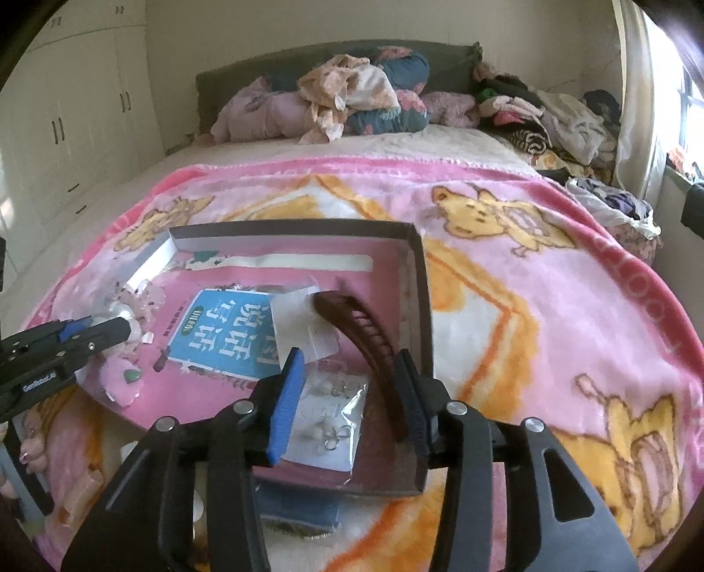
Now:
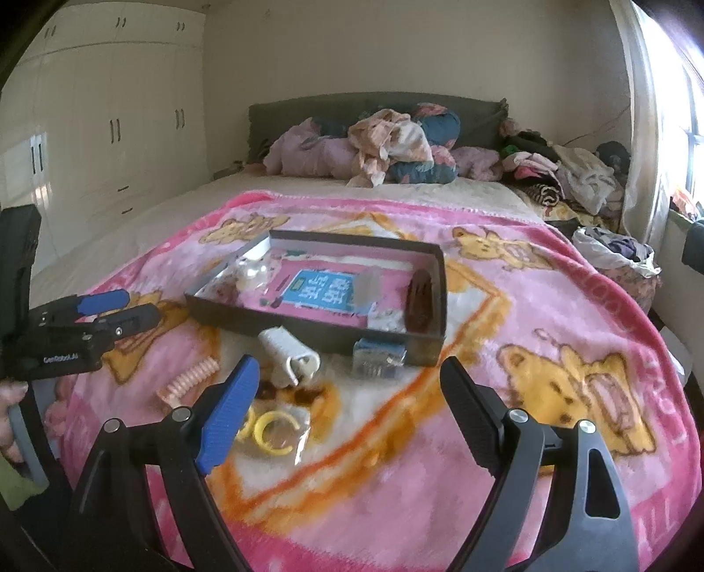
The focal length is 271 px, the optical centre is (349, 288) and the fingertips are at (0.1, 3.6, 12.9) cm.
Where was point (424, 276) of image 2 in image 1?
[391, 285]
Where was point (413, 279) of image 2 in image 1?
[373, 289]
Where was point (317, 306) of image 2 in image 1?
[210, 368]
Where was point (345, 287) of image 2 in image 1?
[257, 321]
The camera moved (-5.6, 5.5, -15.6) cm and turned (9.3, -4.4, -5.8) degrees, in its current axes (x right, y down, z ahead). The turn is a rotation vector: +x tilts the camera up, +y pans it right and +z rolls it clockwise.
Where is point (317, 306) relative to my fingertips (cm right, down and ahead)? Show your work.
In image 1: (210, 368)
Lens distortion: too large to triangulate
Depth: about 32.7 cm
Right of the camera: about -4.0 cm
Down from the camera: about 2.1 cm
Offset = (right, down, depth) - fingertips = (-4.0, 2.1, 32.7) - (0.1, 3.6, 12.9) = (-4.1, -1.5, 19.8) cm
If I closed now, would that point be between the fingertips? no
